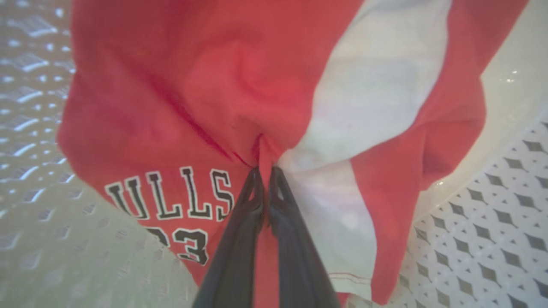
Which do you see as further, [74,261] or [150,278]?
[150,278]

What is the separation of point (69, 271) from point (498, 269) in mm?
211

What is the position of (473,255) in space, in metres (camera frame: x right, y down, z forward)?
(0.107, 0.058, 0.106)

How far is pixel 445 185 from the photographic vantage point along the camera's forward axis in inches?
4.96

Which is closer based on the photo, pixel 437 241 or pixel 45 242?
pixel 45 242

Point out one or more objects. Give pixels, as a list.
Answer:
- striped garment [257, 85]

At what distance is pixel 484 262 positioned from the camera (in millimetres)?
101

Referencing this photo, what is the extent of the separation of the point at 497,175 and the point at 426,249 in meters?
0.06

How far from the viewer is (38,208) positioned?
0.294 feet

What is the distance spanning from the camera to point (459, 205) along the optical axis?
12.0 centimetres

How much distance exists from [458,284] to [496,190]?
0.06 m

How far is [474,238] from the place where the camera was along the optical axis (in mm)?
109

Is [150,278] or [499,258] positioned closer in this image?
[499,258]

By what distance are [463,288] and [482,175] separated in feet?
0.21

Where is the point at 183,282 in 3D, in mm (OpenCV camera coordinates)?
(-57, 88, 133)

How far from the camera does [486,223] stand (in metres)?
0.11

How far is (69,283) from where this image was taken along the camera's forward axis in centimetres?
9.5

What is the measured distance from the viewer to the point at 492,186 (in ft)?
0.36
